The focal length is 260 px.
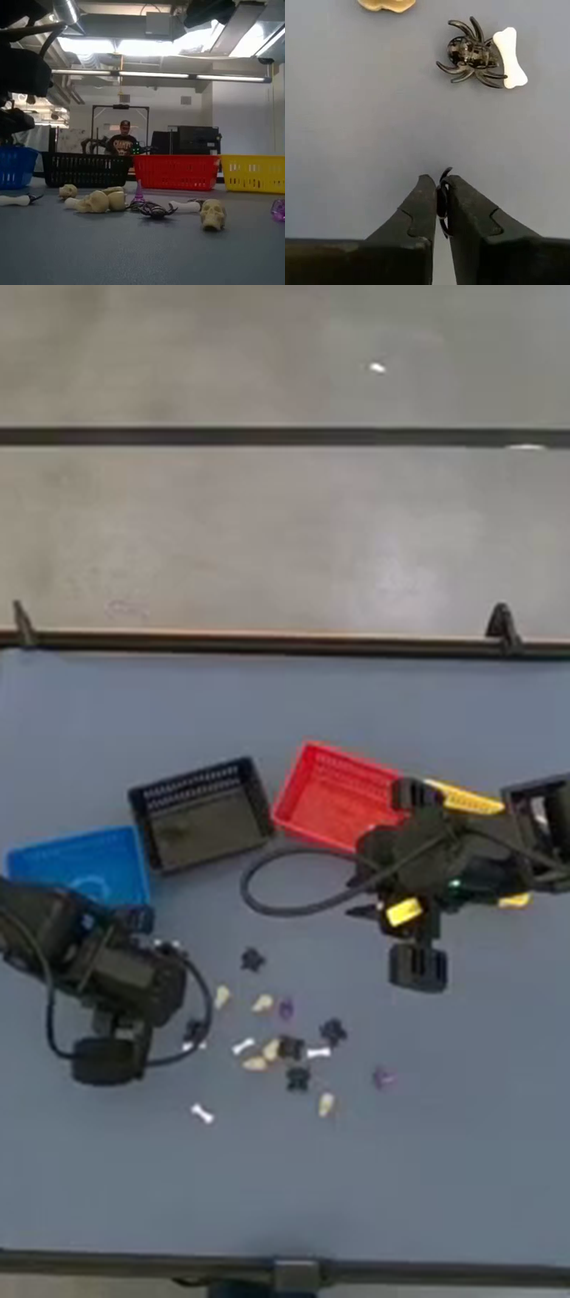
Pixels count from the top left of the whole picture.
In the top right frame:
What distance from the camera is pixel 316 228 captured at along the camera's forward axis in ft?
0.375

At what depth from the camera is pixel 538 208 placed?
0.129 meters

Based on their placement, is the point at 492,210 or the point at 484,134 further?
the point at 484,134

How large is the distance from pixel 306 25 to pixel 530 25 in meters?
0.099

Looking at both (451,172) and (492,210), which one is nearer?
(492,210)

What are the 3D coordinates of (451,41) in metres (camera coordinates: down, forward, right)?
(-0.044, 0.113, 0.010)

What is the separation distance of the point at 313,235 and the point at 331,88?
0.068m

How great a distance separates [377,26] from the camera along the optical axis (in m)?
0.111

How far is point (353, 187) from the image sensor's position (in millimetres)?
115

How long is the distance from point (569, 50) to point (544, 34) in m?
0.014

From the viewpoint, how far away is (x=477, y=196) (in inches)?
3.30

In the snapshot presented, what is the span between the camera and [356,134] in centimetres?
11.3

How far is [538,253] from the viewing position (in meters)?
0.035

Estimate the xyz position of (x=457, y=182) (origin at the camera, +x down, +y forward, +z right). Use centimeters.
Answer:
(1.5, 9.7, 1.1)

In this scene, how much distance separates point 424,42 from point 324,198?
0.084m

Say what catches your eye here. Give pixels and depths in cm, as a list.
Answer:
- black trinket (444, 208): 8.8 cm

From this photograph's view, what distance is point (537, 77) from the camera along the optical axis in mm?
123

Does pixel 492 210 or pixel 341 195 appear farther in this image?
pixel 341 195
